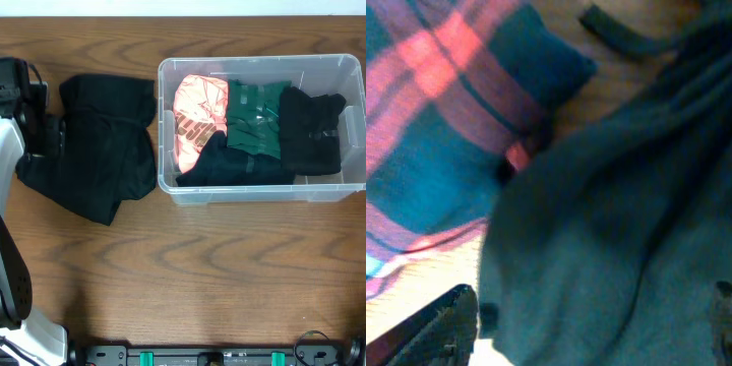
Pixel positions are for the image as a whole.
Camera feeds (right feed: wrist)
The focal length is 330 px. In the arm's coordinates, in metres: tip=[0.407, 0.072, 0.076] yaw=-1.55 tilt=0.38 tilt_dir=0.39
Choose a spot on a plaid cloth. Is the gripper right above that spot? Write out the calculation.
Plaid cloth: pixel (371, 152)
Where the gripper would land: (593, 266)
Gap right in the picture ≈ -0.090 m
Gap up in the picture ≈ 0.041 m
Picture right, in the arm's axes = (cos(yaw), sin(yaw)) = (cos(-1.55), sin(-1.55)) = (0.021, -1.000)
Picture up, in the arm's axes = (-sin(yaw), cos(yaw)) = (1.000, 0.021)
Move = gap right * picture right + gap up * picture up = -0.090 * (0.021, -1.000) + 0.041 * (1.000, 0.021) = (0.039, 0.091) m
Target = tip + move = (0.407, 0.072) + (0.039, 0.091) = (0.446, 0.163) m
Length of the move = sqrt(0.039^2 + 0.091^2) = 0.099 m
Lined up (within 0.02 m)? 0.099 >= 0.02, so no
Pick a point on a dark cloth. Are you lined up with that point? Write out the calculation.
Dark cloth: pixel (716, 183)
Where the gripper would land: (593, 266)
Gap right in the picture ≈ 0.043 m
Gap up in the picture ≈ 0.032 m
Picture right, in the arm's axes = (cos(yaw), sin(yaw)) = (cos(-1.55), sin(-1.55)) = (0.021, -1.000)
Picture up, in the arm's axes = (-sin(yaw), cos(yaw)) = (1.000, 0.021)
Move = gap right * picture right + gap up * picture up = 0.043 * (0.021, -1.000) + 0.032 * (1.000, 0.021) = (0.033, -0.042) m
Target = tip + move = (0.407, 0.072) + (0.033, -0.042) = (0.440, 0.030) m
Length of the move = sqrt(0.033^2 + (-0.042)^2) = 0.053 m
Lined up (within 0.02 m)? 0.053 >= 0.02, so no
